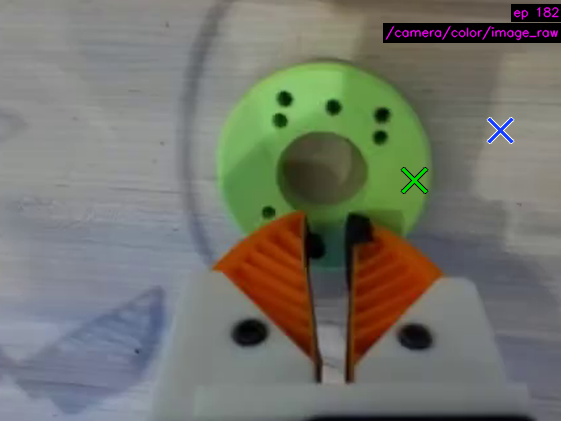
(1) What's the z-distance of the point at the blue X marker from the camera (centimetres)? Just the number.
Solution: 19.6
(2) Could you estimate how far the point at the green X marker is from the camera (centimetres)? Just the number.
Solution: 19.3
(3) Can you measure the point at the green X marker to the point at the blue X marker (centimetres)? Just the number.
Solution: 4.4
